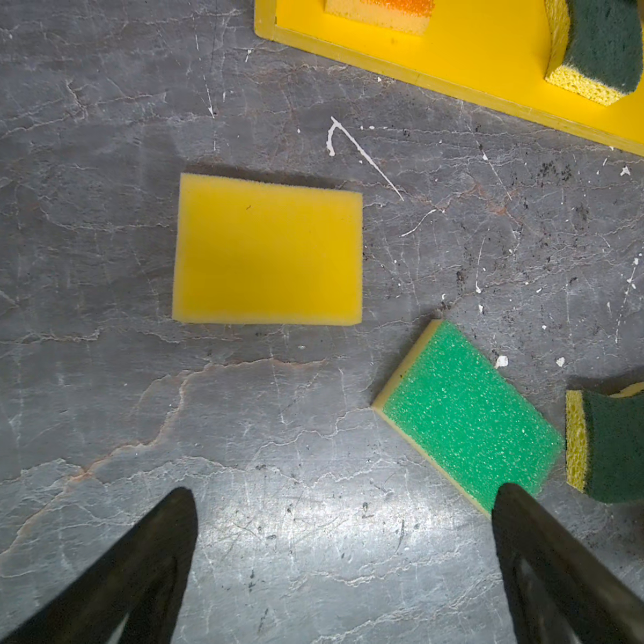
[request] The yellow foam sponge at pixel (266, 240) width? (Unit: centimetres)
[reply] 9.7 centimetres
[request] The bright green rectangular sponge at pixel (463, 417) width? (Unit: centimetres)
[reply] 7.0 centimetres
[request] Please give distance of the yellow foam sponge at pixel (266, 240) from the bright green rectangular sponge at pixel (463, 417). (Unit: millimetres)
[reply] 154 millimetres
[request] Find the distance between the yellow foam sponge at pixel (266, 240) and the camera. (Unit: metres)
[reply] 0.192 metres
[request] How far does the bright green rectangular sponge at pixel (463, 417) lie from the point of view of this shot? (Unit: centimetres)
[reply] 22.4 centimetres
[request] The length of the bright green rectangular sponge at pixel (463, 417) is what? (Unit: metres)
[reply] 0.120 metres
